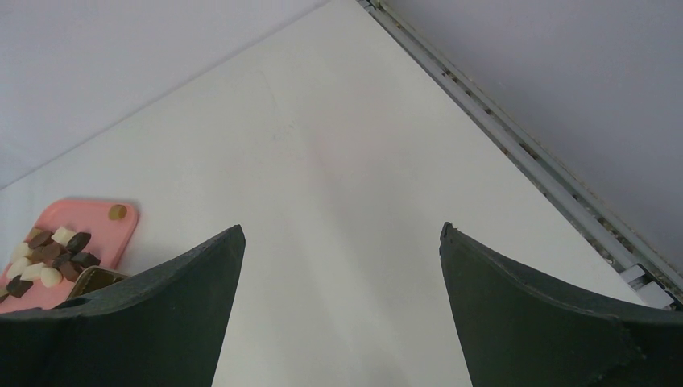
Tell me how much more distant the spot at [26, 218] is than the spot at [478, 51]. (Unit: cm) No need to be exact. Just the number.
15

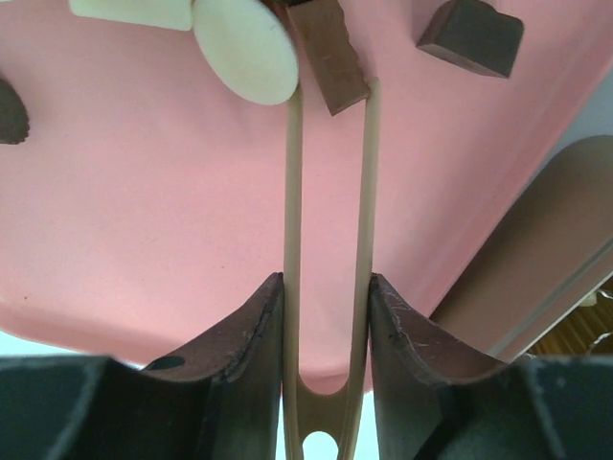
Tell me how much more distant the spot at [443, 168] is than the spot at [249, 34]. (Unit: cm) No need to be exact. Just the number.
4

